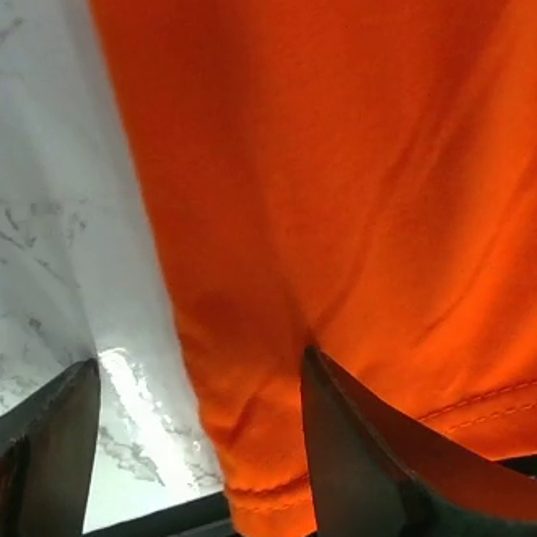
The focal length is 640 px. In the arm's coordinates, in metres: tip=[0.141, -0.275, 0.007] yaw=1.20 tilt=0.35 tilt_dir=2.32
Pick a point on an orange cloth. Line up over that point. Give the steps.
Orange cloth: at (412, 116)
Where the gripper would land: (194, 365)
Error right in the image ≈ 0.044 m
Error up in the image ≈ 0.058 m
Image right, in the arm's axes = (cos(yaw), sin(yaw)) = (cos(1.20), sin(1.20)) = (0.362, 0.932)
Image up, in the arm's axes = (-sin(yaw), cos(yaw)) = (-0.932, 0.362)
Move = error right × image right + error up × image up = 0.044 × (0.362, 0.932) + 0.058 × (-0.932, 0.362) = (-0.038, 0.062) m
Goal = tip + move = (0.141, -0.275) + (-0.038, 0.062) = (0.103, -0.213) m
Distance to move = √((-0.038)² + 0.062²) = 0.073 m
Lined up already (within 0.02 m)? 0.073 ≥ 0.02, so no
